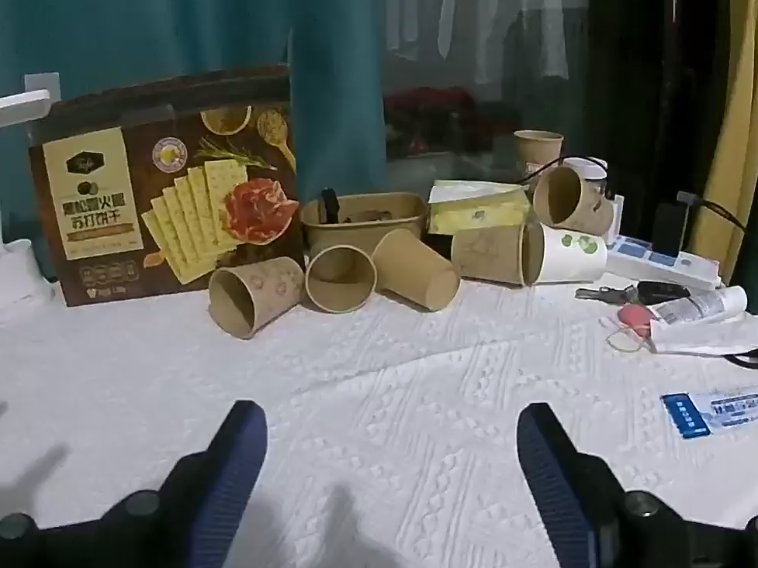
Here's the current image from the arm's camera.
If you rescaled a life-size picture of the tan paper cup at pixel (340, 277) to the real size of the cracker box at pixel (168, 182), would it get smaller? no
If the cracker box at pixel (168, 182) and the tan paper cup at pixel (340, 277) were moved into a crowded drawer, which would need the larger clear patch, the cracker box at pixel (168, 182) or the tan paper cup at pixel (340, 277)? the cracker box
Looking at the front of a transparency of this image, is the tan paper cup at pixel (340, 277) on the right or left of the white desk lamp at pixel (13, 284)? right
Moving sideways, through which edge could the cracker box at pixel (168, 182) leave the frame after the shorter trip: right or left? left
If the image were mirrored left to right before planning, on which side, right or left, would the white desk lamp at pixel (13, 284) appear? right
